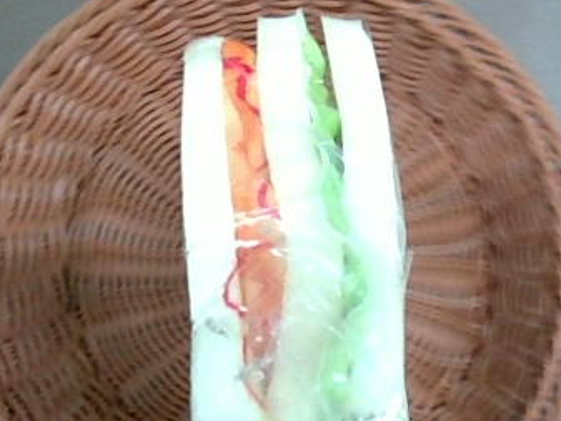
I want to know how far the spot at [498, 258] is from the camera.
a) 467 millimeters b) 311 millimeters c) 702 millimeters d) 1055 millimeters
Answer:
b)
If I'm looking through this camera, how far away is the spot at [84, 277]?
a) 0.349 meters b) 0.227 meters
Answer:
a)
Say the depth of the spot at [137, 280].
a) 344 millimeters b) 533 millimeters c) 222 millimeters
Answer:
a)
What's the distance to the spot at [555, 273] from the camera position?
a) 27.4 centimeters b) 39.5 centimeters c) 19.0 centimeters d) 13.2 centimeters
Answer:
a)
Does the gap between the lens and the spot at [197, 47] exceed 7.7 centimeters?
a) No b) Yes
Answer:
b)
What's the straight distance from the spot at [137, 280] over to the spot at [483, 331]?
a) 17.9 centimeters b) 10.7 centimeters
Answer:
a)
